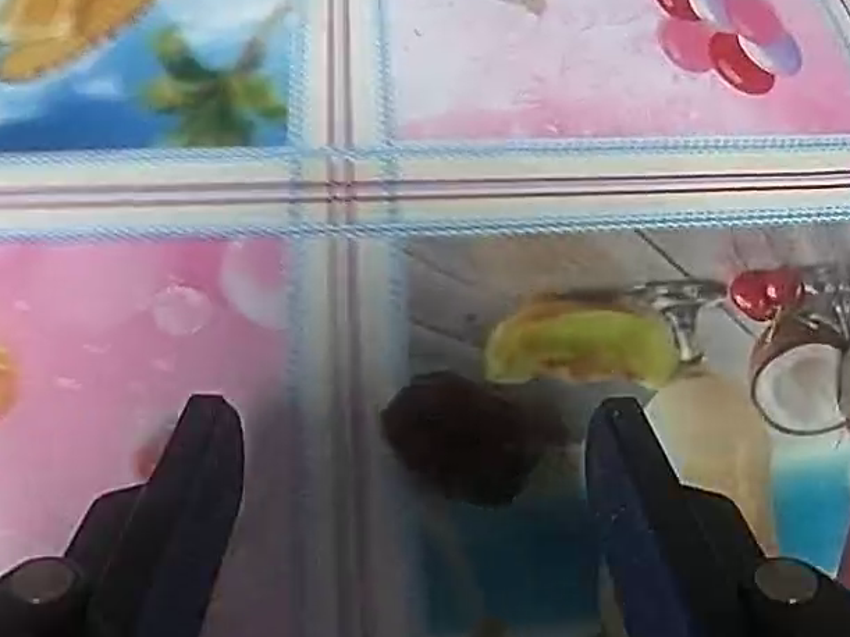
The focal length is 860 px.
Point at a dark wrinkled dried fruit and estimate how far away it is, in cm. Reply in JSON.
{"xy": [465, 436], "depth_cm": 14.6}
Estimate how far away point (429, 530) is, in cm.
13.7
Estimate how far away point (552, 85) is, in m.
0.194
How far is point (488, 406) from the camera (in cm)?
14.9
